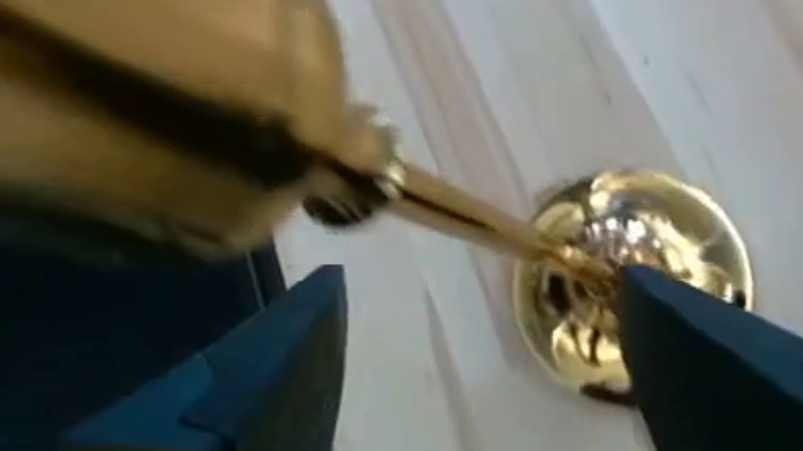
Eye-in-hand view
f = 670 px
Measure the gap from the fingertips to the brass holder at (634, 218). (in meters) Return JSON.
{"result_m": 0.099}
